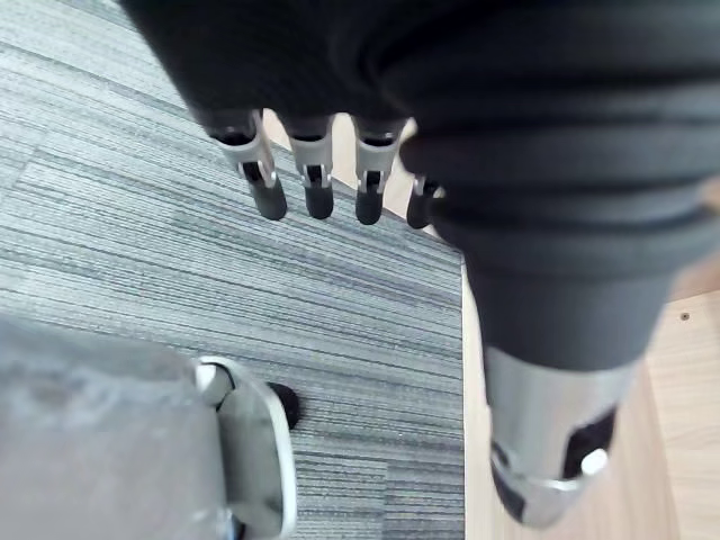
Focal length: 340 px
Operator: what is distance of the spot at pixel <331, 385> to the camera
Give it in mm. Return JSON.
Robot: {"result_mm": 422}
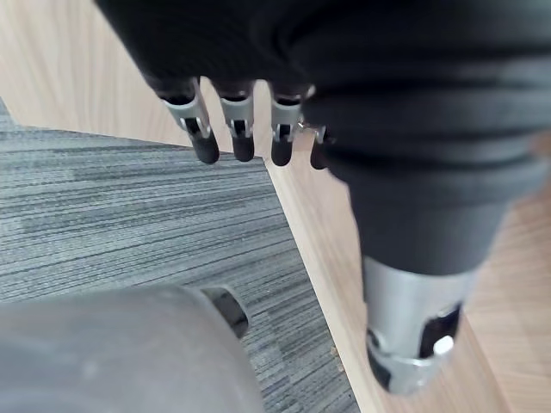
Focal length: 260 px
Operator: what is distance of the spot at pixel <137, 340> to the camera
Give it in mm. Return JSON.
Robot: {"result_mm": 69}
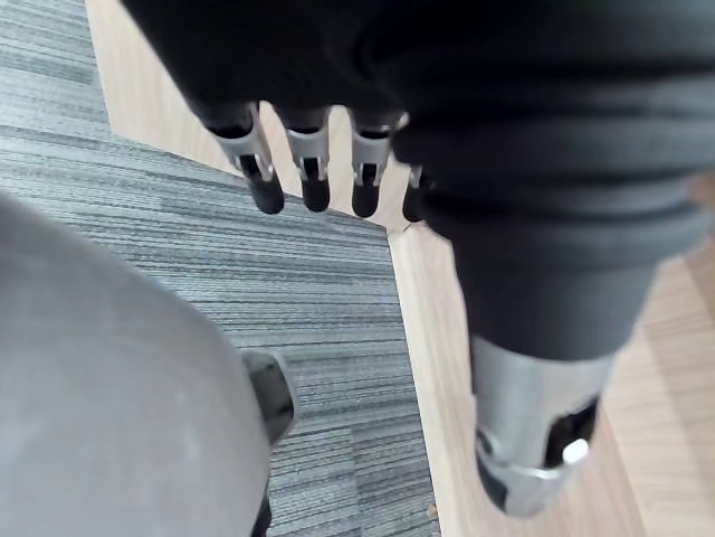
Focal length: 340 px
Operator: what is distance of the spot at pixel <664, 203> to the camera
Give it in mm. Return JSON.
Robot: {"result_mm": 40}
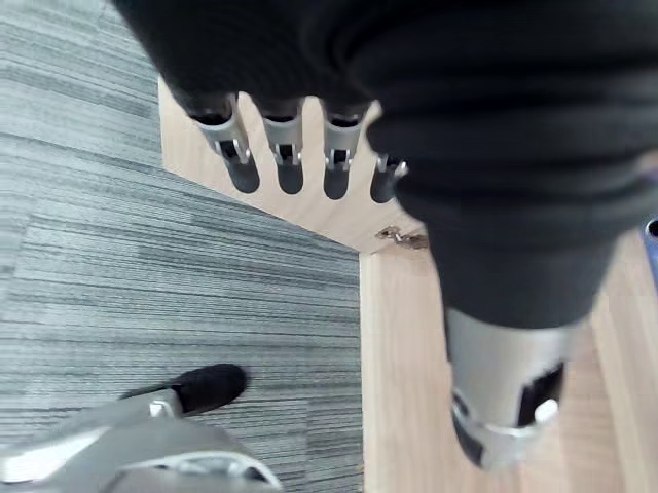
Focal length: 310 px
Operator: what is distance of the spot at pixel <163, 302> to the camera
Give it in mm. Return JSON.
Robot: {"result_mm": 525}
